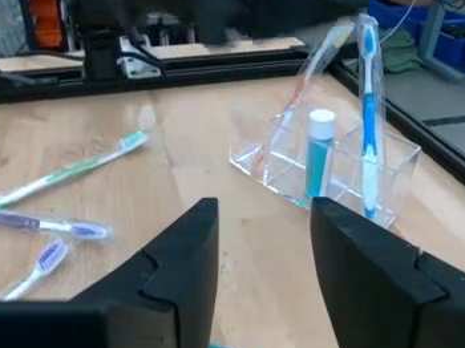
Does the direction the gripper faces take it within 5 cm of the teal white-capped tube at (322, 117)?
no

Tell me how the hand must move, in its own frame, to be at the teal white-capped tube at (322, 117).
right 7.9 cm / down 6.1 cm / forward 27.3 cm

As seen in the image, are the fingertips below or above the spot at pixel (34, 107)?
below

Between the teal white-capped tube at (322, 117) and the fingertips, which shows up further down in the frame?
the fingertips

